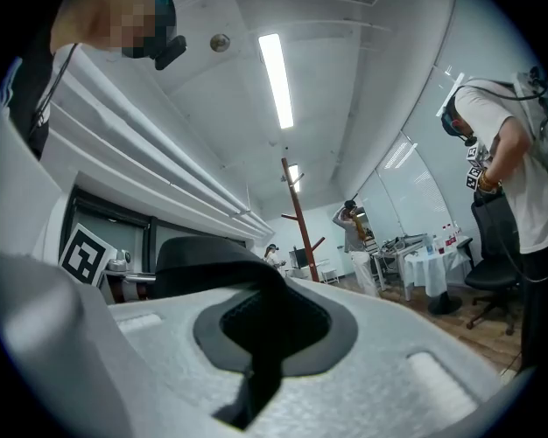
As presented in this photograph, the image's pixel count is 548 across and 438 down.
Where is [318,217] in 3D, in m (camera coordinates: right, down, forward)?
(1.589, -0.058, 4.607)

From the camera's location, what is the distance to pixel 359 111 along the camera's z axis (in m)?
2.09

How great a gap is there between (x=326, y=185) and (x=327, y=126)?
2.69m

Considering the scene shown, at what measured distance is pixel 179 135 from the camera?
154.4 cm

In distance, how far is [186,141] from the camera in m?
1.70

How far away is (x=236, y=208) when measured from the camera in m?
2.24

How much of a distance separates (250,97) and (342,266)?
496.9 centimetres

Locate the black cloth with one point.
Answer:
(213, 255)

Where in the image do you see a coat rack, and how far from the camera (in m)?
[297,212], 0.717 m

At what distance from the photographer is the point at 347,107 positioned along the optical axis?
1963 millimetres

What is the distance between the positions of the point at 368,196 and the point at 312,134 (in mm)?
2123

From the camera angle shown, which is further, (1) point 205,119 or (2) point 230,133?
(2) point 230,133

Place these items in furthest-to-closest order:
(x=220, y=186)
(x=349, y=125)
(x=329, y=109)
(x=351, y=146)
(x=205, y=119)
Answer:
(x=351, y=146) > (x=349, y=125) > (x=329, y=109) > (x=205, y=119) > (x=220, y=186)

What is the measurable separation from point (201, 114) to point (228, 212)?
5.615 feet

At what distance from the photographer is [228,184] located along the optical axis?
2923mm

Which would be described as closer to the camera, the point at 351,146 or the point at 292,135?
the point at 292,135

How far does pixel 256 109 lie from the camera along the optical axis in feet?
5.91

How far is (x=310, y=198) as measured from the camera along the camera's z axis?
15.960 ft

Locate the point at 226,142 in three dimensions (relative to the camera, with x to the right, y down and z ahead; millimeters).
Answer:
(-943, -1489, 2290)
